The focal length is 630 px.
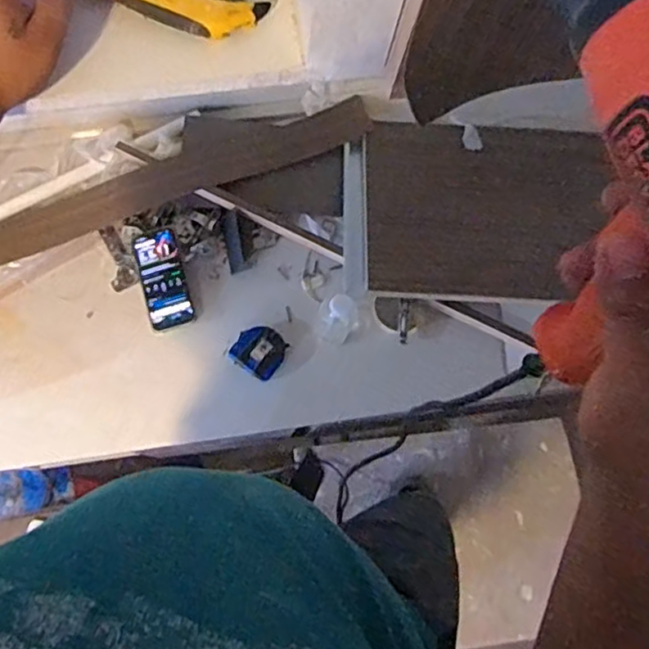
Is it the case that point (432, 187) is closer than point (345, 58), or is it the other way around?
point (345, 58)

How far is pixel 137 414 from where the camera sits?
1.002 meters

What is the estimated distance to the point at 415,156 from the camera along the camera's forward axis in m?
1.097

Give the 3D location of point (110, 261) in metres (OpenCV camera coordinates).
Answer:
(-0.358, -0.107, 1.019)

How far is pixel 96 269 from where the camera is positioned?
1016mm

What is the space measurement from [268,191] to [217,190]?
0.288ft

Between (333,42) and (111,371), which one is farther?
(111,371)

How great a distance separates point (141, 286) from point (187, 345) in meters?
0.123

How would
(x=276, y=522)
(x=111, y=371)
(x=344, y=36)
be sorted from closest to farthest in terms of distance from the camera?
1. (x=276, y=522)
2. (x=344, y=36)
3. (x=111, y=371)

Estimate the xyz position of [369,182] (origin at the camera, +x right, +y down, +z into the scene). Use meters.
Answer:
(0.074, -0.245, 1.074)

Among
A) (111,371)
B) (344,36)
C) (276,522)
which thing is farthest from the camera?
(111,371)

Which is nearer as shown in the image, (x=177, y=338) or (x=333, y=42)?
(x=333, y=42)

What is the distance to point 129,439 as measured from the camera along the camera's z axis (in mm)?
996

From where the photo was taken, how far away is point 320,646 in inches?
11.73

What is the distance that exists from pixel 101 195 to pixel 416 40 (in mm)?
752

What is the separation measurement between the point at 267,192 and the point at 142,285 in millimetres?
266

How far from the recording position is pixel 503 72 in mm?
471

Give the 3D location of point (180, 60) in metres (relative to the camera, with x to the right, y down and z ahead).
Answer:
(-0.108, -0.199, 0.452)

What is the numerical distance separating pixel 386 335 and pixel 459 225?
21.4 cm

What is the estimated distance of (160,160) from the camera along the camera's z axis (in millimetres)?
1034

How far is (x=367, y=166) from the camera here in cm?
108.5

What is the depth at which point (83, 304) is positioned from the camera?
39.72 inches

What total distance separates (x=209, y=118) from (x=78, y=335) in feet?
1.446
